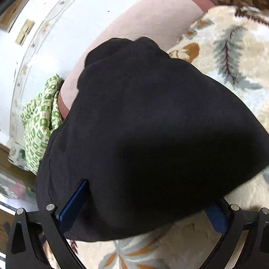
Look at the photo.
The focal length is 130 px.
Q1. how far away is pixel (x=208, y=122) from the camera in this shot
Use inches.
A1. Pixel (x=208, y=122) sits about 2.8 in away.

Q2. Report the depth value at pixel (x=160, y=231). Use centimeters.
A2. Looks like 10.7 cm.

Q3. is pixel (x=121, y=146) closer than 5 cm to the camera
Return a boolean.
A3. False

